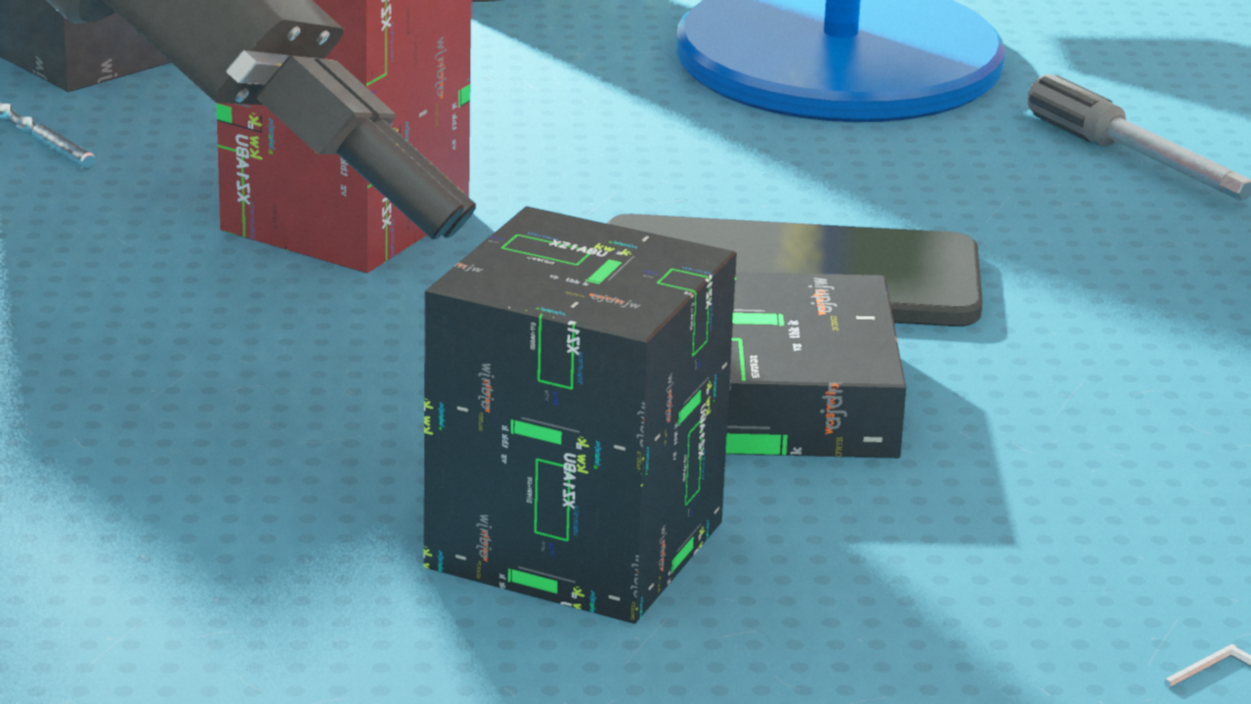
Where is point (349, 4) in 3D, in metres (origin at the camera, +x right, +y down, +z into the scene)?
(-0.100, -0.125, 1.123)

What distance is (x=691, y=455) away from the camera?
0.969 metres

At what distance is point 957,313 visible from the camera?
1.142 meters

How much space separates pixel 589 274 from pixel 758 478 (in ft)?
0.412

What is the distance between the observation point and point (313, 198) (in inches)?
45.97

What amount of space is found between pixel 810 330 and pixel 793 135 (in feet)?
0.787

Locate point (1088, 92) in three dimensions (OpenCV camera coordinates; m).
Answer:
(0.194, -0.109, 1.305)

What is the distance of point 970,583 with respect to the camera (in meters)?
0.985

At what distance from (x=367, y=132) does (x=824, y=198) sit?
0.314 meters

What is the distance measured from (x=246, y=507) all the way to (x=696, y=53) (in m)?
0.408

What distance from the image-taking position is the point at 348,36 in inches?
44.46

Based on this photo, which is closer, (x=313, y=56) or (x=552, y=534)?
(x=552, y=534)

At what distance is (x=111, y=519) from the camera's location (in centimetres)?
100.2

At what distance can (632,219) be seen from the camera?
1.201m

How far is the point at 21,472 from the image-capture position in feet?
3.370

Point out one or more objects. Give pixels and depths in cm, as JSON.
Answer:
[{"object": "screwdriver", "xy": [1113, 127], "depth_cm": 128.8}]

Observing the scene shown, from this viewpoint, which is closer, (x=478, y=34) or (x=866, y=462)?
(x=866, y=462)

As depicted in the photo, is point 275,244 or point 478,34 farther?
point 478,34
